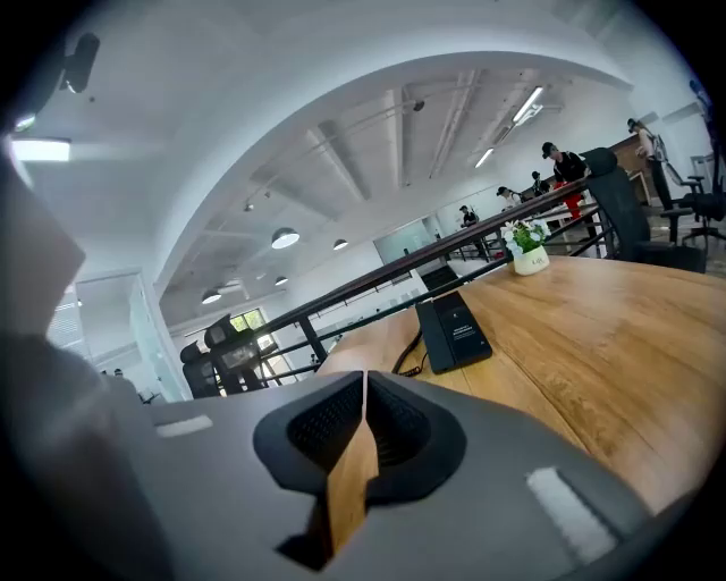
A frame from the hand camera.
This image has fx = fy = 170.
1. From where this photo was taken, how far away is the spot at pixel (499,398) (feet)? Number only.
0.6
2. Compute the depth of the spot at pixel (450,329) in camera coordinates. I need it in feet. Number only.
1.1
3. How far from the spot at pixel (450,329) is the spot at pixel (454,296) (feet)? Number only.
0.3
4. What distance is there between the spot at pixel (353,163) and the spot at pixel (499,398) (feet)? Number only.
16.4
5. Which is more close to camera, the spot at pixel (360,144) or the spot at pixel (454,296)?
spot at pixel (454,296)
